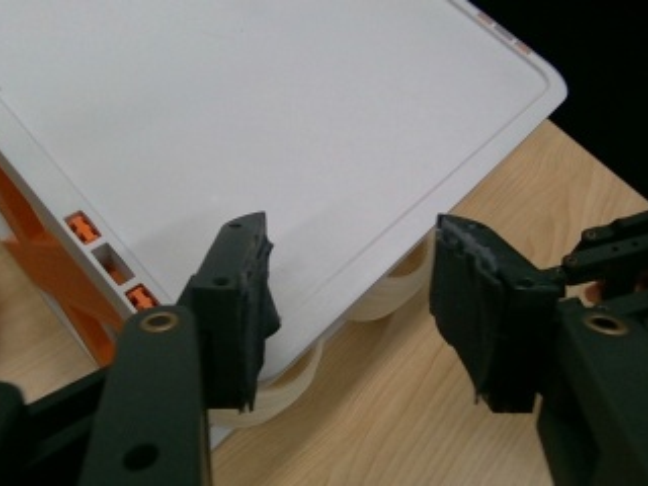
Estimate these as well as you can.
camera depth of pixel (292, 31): 7 inches
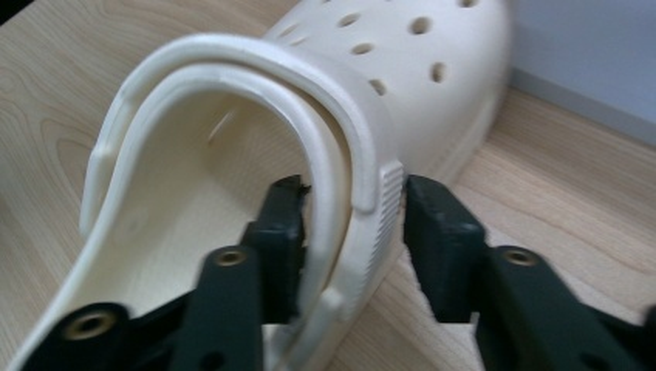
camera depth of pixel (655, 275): 5 inches
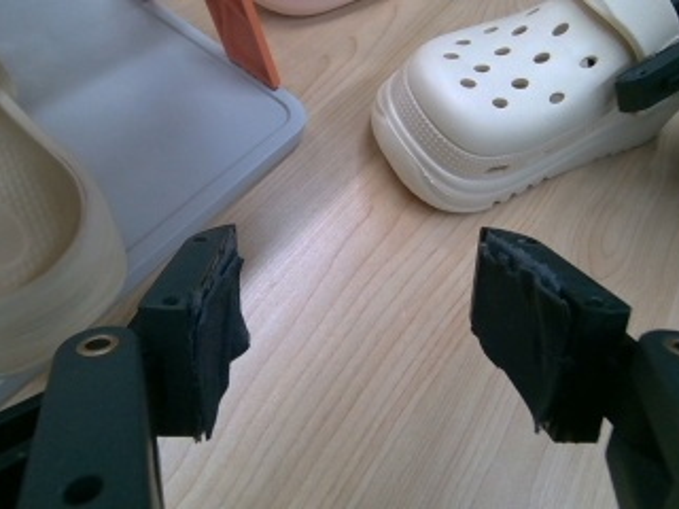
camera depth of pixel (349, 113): 12 inches
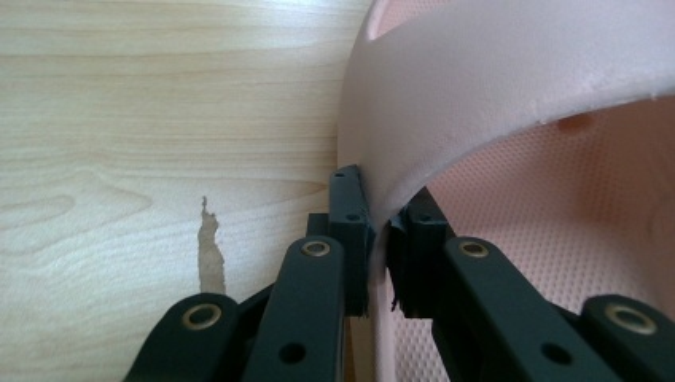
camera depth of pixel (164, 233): 5 inches
